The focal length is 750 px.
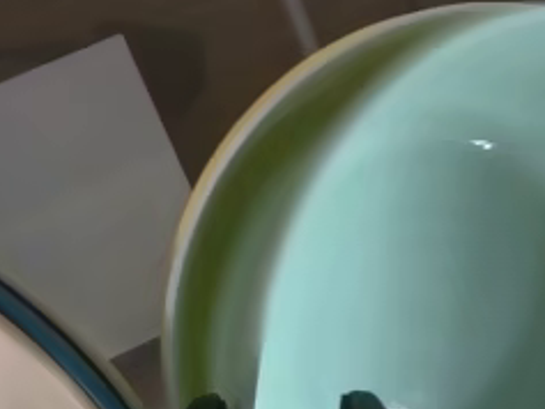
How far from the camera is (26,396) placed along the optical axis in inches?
5.08

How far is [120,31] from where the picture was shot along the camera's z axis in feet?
0.58

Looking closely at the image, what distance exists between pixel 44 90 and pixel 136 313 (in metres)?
0.06

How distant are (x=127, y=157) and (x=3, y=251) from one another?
3.6 cm

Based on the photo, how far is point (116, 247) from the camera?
0.18 m

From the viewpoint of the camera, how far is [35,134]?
0.17 meters

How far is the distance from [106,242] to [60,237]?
0.035 feet

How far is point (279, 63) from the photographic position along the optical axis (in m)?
0.18

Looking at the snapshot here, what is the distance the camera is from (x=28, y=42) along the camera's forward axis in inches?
6.81

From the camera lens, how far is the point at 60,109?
6.91 inches

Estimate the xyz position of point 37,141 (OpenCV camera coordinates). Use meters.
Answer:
(-0.055, -0.015, 0.176)

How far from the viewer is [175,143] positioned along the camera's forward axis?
0.599 ft

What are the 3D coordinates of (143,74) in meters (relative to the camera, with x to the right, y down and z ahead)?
(-0.031, -0.031, 0.179)

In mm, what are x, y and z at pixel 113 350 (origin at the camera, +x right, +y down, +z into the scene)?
(-39, 36, 186)

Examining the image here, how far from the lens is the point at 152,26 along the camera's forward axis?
178mm

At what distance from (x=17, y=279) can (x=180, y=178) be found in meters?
0.04

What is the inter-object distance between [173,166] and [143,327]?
0.04 meters
